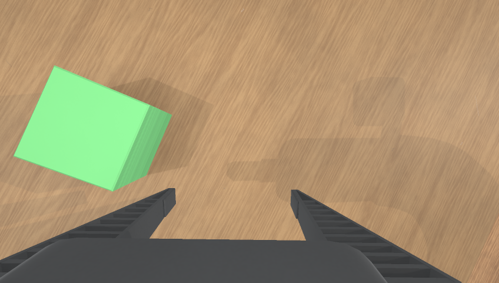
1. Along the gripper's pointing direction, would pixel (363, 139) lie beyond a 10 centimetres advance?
nope
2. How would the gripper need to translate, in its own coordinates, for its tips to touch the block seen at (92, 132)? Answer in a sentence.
It needs 8.3 centimetres to the left, 4.0 centimetres up and 0.0 centimetres back.
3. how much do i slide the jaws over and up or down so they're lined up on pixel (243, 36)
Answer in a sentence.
Move 0.5 centimetres to the right and 11.9 centimetres up to align with pixel (243, 36).
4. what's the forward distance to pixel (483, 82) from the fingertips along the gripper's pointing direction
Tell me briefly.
Approx. 11.0 centimetres.
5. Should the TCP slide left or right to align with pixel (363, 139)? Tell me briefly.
I'm going with right.
